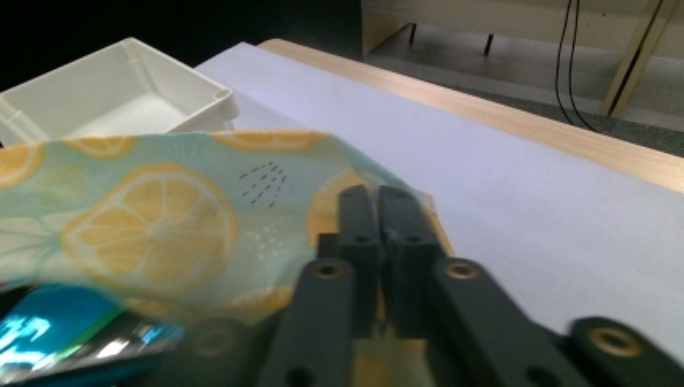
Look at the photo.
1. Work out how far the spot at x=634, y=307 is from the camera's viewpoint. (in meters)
Close to 0.217 meters.
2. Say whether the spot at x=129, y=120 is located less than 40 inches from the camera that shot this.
yes
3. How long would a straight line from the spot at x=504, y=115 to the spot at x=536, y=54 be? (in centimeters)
Roughly 148.7 centimeters in a straight line.
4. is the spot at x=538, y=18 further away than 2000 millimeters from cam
no
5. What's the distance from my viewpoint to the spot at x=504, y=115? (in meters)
0.388 meters.
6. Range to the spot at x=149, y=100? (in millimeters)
Close to 523 millimeters.
